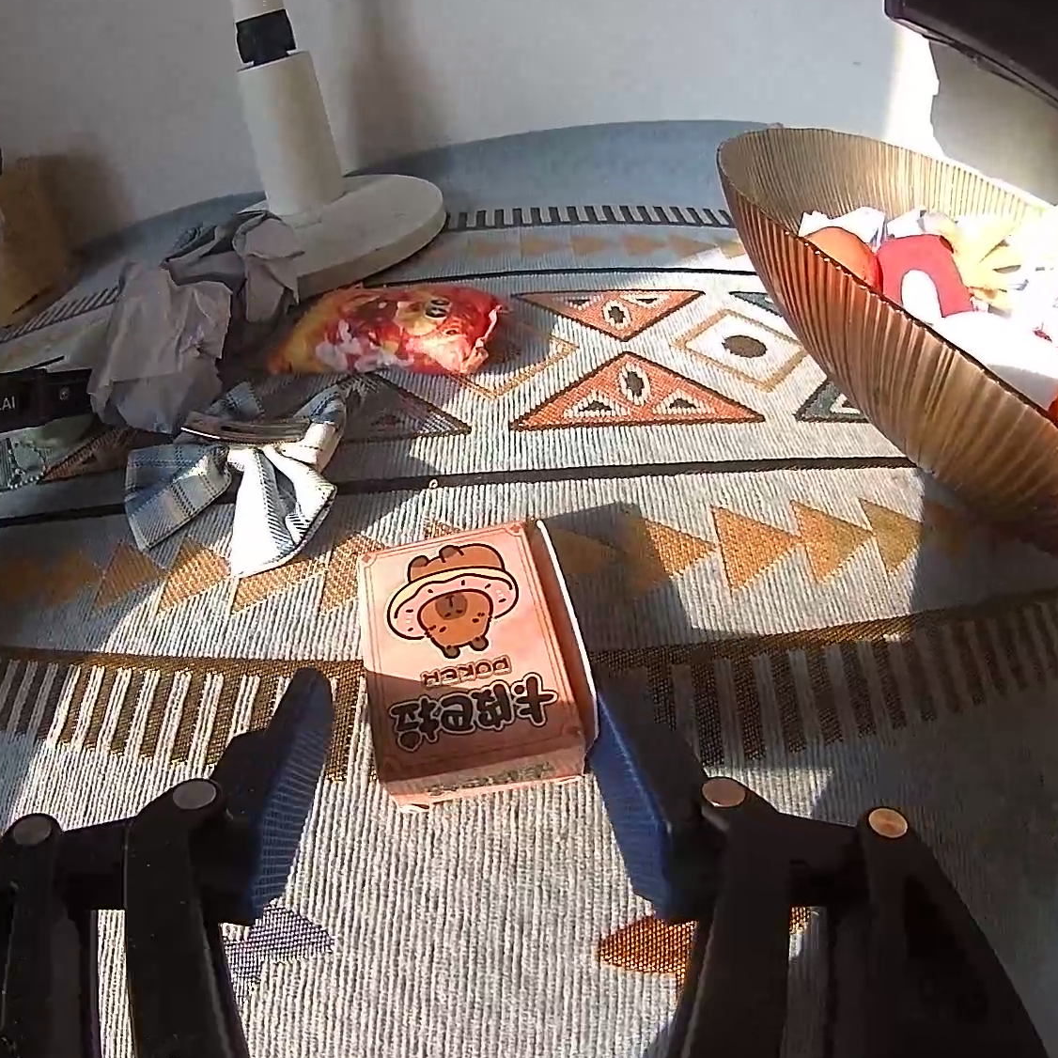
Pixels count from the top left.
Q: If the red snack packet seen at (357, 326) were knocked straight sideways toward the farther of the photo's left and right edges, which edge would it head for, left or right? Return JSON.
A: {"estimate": "right"}
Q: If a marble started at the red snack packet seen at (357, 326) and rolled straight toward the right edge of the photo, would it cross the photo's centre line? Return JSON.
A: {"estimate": "yes"}
